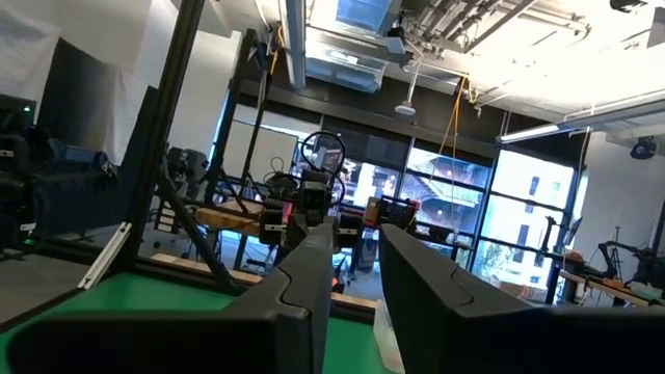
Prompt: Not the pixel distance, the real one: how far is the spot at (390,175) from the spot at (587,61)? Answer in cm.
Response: 237.0cm

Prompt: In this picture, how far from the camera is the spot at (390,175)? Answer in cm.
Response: 448.4cm

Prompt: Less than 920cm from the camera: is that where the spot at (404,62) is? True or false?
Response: True

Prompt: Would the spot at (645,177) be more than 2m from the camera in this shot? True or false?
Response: True

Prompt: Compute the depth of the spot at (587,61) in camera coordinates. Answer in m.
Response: 3.302m

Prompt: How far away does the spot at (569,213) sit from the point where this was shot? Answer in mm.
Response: 4282mm

